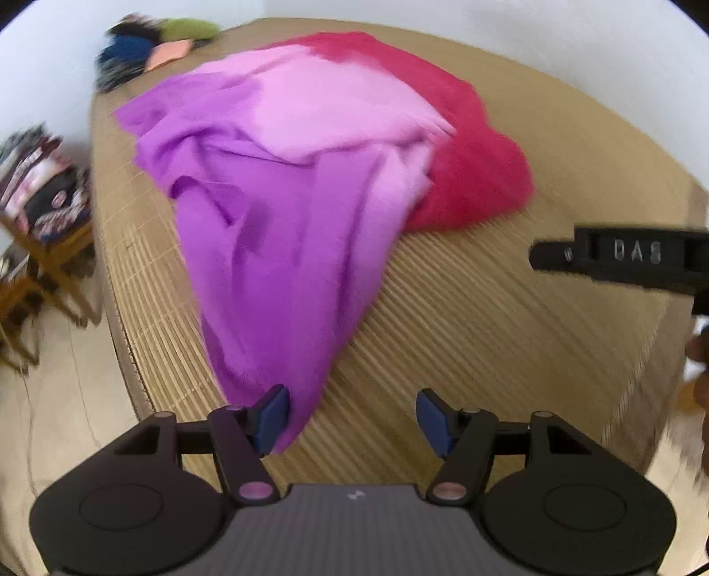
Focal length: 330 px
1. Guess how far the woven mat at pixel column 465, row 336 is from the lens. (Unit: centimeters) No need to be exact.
~23 cm
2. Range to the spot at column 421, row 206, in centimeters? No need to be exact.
~26 cm
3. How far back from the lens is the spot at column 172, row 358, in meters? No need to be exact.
~0.21 m
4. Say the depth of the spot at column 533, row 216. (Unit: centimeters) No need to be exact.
~29 cm
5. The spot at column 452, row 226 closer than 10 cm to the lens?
No
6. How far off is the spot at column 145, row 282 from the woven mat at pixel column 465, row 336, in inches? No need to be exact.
~10 in
